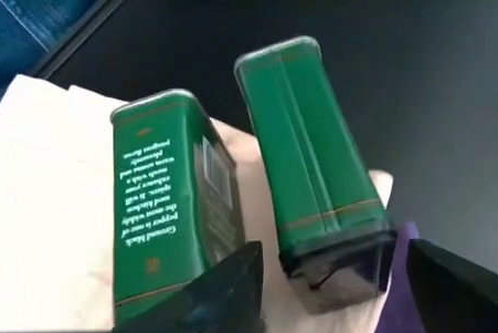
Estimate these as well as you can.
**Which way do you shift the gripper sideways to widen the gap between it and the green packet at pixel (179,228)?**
right

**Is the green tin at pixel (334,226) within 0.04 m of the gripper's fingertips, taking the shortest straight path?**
yes

